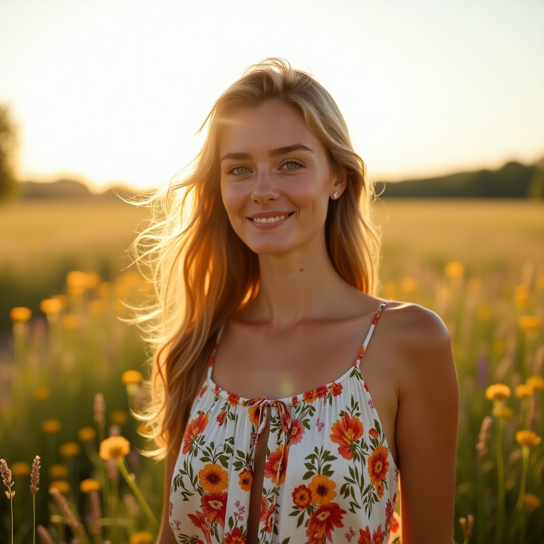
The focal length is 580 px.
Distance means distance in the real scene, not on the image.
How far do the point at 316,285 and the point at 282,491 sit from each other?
782mm

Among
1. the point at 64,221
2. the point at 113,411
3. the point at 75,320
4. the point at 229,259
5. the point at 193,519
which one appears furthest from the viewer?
the point at 64,221

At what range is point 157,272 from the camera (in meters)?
2.78

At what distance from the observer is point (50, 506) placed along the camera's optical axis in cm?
309

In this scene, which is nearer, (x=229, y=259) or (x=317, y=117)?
(x=317, y=117)

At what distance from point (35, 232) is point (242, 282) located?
1595 centimetres

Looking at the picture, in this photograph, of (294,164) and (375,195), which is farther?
(375,195)

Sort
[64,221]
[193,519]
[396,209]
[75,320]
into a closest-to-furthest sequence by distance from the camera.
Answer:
[193,519], [75,320], [64,221], [396,209]

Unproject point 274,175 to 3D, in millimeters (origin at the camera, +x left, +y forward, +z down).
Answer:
(-10, 2047, -343)

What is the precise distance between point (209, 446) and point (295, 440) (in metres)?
0.33

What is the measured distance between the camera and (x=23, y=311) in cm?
381

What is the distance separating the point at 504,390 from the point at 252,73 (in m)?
1.53

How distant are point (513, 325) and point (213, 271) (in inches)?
111

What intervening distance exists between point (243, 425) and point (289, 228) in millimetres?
701

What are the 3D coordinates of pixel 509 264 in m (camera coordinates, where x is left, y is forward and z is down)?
(-3.27, 7.93, -0.10)

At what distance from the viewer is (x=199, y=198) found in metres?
2.48

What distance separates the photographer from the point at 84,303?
21.9 feet

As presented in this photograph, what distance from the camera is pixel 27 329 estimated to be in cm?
713

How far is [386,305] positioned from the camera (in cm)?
201

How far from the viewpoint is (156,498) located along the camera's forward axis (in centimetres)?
292

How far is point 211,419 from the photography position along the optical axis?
2021 mm

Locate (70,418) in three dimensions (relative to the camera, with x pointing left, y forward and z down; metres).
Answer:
(1.38, 3.94, 1.00)
